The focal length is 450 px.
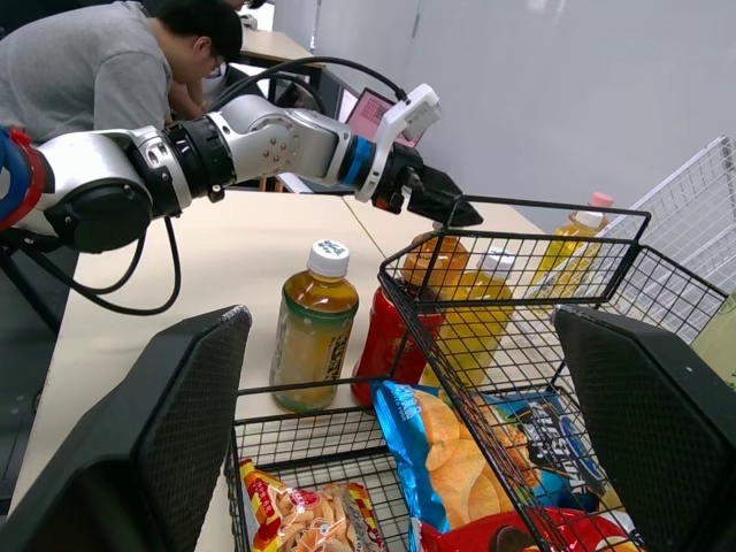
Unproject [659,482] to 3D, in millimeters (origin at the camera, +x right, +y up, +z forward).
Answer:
(44, -31, 68)

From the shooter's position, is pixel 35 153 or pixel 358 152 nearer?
pixel 35 153

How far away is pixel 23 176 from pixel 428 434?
0.920 ft

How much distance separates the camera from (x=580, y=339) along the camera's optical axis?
93 millimetres

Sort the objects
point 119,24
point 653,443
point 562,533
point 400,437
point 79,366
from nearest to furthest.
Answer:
1. point 653,443
2. point 562,533
3. point 400,437
4. point 79,366
5. point 119,24

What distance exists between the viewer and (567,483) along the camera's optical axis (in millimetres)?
289

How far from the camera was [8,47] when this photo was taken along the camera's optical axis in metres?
0.935

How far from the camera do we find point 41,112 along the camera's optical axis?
0.962 meters

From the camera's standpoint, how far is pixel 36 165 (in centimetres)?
24.9

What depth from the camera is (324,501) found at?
0.262 metres

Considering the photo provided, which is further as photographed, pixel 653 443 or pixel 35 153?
pixel 35 153

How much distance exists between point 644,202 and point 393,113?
0.926 feet

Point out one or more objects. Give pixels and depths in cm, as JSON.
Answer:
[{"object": "person", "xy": [114, 58], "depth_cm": 92.1}]

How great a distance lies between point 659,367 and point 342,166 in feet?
1.143

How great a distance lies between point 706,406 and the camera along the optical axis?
0.061m

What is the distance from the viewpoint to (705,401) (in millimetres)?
61

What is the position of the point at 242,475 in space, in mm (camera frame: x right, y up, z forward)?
(-82, -124, 280)

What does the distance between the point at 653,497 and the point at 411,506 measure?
0.238 m
